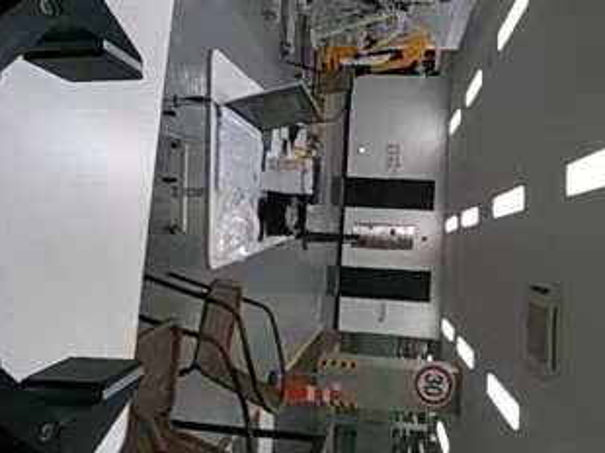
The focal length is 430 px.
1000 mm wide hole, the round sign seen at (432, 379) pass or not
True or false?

true

